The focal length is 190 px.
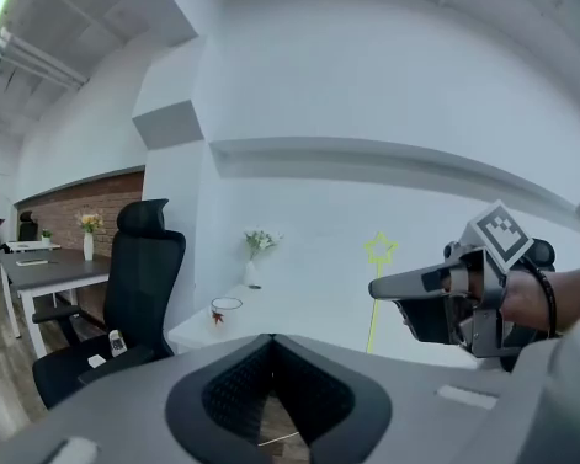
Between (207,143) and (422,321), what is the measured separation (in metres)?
1.047

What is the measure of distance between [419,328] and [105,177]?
2.021 metres

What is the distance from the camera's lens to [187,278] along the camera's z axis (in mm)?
804

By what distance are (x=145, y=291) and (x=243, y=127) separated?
87.7 centimetres

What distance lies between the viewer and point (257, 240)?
2.779ft

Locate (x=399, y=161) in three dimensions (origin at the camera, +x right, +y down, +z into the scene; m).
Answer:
(0.586, -0.375, 0.905)

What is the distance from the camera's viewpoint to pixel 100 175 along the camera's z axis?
3.376ft

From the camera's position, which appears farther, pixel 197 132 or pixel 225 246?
pixel 225 246

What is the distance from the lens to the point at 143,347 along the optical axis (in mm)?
417

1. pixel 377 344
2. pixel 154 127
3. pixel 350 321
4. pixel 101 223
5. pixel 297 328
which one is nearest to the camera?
pixel 377 344

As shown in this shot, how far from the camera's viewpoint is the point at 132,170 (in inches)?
40.46

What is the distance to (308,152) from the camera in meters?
0.956

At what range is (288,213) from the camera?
0.956 metres

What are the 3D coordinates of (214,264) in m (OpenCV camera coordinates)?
(-0.424, 0.181, 0.986)

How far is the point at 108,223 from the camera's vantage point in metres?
1.136

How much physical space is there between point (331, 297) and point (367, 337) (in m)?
0.386

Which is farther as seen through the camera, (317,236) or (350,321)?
(317,236)
